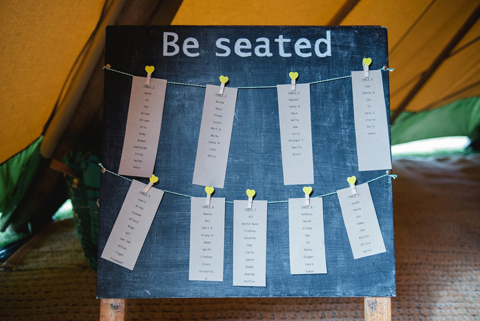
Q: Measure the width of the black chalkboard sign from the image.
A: 60.4 cm
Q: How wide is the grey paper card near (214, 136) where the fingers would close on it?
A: 6.2 cm
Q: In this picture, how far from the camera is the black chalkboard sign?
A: 92.4 cm
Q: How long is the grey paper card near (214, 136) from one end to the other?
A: 20.4 cm
